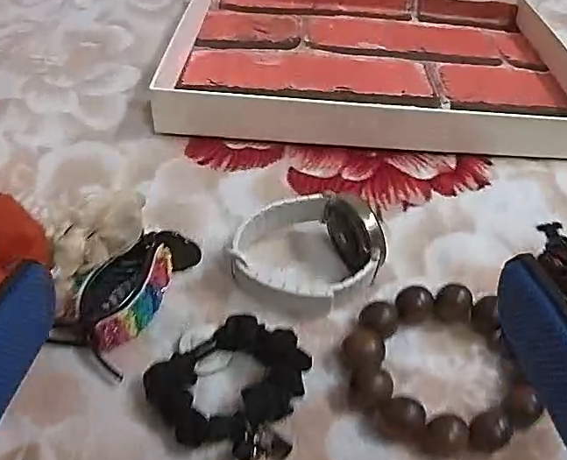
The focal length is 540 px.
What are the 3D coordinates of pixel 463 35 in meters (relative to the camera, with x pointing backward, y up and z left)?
(-0.483, 0.183, -0.177)

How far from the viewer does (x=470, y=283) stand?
275 mm

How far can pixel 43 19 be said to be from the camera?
0.478 metres

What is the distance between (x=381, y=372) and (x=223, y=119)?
19.5 centimetres

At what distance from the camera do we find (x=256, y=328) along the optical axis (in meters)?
0.238

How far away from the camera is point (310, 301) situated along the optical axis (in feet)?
0.829

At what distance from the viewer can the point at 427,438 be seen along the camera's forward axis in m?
0.201

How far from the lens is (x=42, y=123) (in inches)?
14.00

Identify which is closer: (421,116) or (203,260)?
(203,260)

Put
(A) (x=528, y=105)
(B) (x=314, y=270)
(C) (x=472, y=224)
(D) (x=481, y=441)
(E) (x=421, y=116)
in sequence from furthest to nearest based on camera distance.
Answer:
1. (A) (x=528, y=105)
2. (E) (x=421, y=116)
3. (C) (x=472, y=224)
4. (B) (x=314, y=270)
5. (D) (x=481, y=441)

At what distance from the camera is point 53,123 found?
35.6 centimetres

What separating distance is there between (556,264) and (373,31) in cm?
30.1

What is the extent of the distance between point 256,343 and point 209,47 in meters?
0.294

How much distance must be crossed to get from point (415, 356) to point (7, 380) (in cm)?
19.1

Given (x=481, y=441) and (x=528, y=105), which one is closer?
(x=481, y=441)

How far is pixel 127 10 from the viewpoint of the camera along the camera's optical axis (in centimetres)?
49.9

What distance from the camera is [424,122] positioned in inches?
13.15

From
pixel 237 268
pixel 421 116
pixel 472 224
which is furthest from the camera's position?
pixel 421 116

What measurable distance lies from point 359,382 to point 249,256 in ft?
0.321

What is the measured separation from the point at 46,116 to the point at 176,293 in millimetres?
188

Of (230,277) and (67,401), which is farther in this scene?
(230,277)

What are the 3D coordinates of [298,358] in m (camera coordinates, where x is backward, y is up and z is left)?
(-0.227, -0.055, -0.006)

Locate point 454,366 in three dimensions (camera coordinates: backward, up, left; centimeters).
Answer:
(-23.9, -6.6, -7.8)
